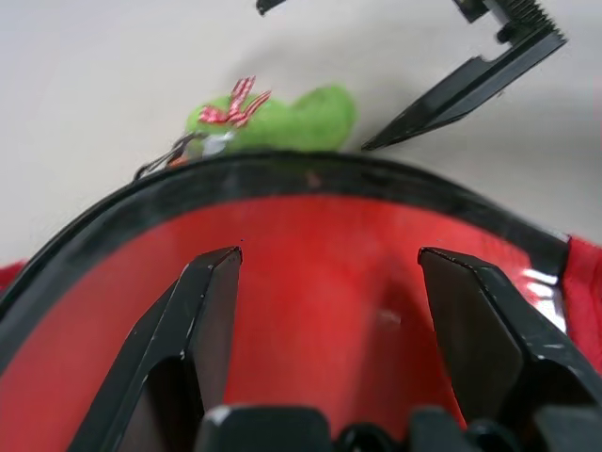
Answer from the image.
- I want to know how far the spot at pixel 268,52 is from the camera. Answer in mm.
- 232 mm.
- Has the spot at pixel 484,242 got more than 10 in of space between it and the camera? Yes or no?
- No.
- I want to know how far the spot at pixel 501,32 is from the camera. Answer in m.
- 0.136 m.
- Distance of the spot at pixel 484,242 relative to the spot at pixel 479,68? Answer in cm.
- 6.3 cm.
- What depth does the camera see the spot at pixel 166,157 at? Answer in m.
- 0.173 m.
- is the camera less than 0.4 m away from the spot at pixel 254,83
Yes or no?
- Yes.
